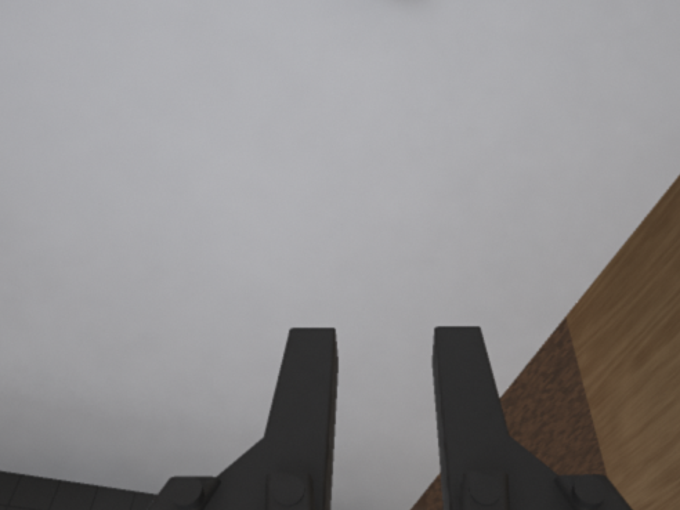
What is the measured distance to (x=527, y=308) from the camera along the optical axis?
437 millimetres

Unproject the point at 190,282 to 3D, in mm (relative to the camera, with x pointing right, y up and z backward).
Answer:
(-101, -19, -437)

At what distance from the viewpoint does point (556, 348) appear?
1.731 metres

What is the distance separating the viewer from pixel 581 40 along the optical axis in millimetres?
301

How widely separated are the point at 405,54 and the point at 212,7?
0.309 ft

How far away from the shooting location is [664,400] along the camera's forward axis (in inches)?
30.28

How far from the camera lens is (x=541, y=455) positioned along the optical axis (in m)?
2.132

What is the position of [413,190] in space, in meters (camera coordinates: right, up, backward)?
(0.043, 0.038, -0.370)

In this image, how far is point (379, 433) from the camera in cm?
56.0

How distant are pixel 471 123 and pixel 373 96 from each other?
0.179 ft

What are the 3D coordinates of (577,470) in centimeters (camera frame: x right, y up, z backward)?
(82.4, -74.9, -219.3)

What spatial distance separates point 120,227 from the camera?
404mm

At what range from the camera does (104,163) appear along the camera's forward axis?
370mm

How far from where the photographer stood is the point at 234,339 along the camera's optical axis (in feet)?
1.566

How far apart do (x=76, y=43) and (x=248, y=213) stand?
0.129 meters

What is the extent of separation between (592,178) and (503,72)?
8.9cm
